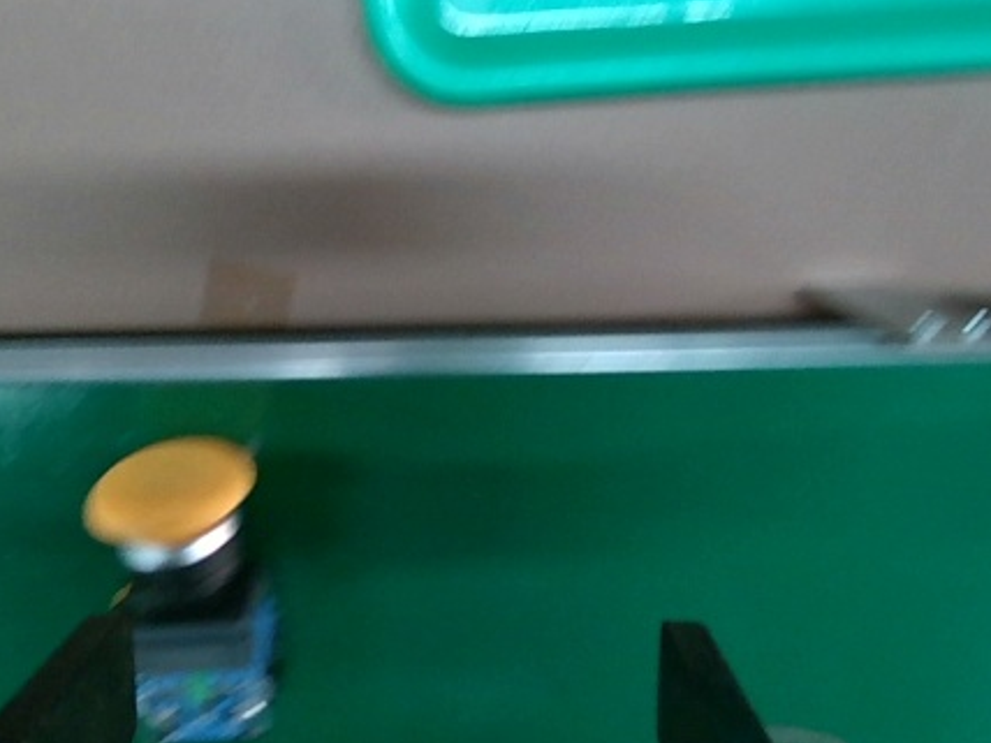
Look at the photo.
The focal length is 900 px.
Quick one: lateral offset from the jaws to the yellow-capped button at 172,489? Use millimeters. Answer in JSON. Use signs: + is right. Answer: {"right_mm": -62}
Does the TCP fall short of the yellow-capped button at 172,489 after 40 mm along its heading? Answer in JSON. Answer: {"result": true}
